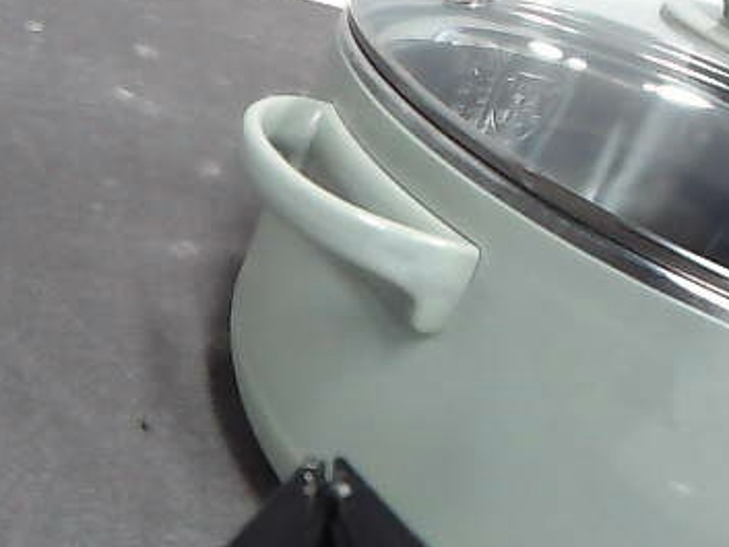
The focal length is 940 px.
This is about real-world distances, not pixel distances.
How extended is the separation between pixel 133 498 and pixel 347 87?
0.137 m

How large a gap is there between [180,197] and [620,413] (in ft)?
0.907

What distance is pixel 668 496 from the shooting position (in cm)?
21.0

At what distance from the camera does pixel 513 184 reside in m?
0.212

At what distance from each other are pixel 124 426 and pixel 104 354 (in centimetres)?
3.6

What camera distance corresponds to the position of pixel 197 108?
525 mm

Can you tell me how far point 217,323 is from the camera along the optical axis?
14.31 inches

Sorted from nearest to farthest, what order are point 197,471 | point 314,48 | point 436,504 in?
point 436,504, point 197,471, point 314,48

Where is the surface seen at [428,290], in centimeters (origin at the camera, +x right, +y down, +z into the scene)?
(1.5, 0.4, 21.6)

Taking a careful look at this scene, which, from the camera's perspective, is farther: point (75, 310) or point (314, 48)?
point (314, 48)

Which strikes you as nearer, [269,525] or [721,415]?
[269,525]

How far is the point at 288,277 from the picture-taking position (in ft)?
0.881

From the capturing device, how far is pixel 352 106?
0.250m

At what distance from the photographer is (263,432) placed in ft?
0.929

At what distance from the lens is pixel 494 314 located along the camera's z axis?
21.5cm

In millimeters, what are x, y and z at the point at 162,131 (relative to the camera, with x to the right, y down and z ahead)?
(-105, -74, 486)

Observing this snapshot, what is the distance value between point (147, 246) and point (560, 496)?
0.230m

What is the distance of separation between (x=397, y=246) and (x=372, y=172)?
0.031m

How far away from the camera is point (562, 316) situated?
0.208m

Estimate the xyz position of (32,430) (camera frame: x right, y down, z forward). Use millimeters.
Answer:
(-103, 49, 287)

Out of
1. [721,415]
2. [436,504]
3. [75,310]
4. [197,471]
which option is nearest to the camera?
[721,415]
